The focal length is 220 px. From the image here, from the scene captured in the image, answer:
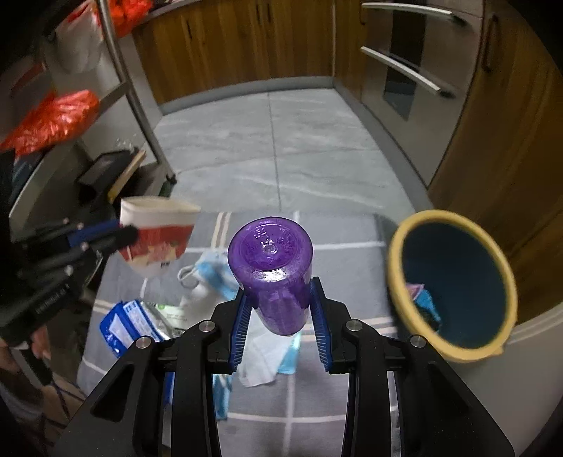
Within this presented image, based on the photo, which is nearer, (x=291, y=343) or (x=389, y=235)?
(x=291, y=343)

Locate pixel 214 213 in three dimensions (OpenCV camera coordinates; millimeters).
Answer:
(-120, -34, 373)

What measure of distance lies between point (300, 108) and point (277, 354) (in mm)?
1156

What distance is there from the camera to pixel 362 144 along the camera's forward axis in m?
0.821

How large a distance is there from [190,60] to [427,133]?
132.1 centimetres

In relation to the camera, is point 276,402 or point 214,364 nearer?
point 214,364

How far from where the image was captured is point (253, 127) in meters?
0.957

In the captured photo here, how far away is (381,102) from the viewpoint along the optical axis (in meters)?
0.668

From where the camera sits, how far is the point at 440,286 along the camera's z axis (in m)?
0.378

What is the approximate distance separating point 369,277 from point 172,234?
255mm

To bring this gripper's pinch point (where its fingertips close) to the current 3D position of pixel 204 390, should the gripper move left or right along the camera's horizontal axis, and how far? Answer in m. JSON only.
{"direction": "left", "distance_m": 0.024}

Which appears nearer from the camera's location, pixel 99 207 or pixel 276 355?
pixel 276 355

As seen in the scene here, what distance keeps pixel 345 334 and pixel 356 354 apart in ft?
0.033

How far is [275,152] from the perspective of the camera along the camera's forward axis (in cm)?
82.5

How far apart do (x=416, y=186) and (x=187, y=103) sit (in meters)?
1.434

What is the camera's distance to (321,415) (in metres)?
0.190

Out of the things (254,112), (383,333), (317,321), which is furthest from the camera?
(254,112)

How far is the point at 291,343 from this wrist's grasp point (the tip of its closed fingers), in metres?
0.148

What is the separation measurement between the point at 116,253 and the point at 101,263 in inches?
2.80

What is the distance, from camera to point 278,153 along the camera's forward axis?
817 mm

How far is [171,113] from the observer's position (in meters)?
1.232

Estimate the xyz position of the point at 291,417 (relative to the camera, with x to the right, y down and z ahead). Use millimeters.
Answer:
(12, 225, 192)

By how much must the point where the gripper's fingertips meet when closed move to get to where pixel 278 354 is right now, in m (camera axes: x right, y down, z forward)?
(-0.005, 0.110, 0.102)

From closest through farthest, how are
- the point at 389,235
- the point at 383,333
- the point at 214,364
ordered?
the point at 214,364 < the point at 383,333 < the point at 389,235

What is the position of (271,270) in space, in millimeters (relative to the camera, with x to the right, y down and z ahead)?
(-4, 13, 74)

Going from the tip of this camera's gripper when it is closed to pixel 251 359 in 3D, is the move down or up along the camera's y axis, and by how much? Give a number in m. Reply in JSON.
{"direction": "down", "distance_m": 0.119}

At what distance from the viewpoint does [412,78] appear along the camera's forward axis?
1.257 feet
